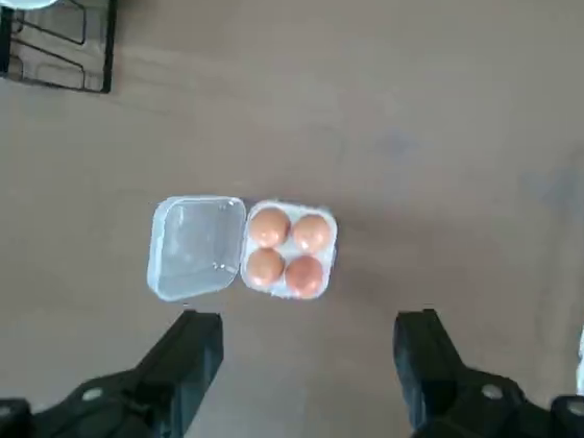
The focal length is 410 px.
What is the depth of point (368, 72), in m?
0.46
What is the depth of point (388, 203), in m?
0.47
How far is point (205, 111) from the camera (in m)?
0.48
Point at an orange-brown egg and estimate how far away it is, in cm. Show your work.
Location: (311, 232)
Edge pixels: (299, 220), (325, 246)
Span in the image = sqrt((325 - 299)^2 + (246 - 220)^2) = 37 px
Actual span: about 4.1 cm
Depth = focal length * actual span / span in the image = 410 * 4.1 / 37 = 45.4 cm
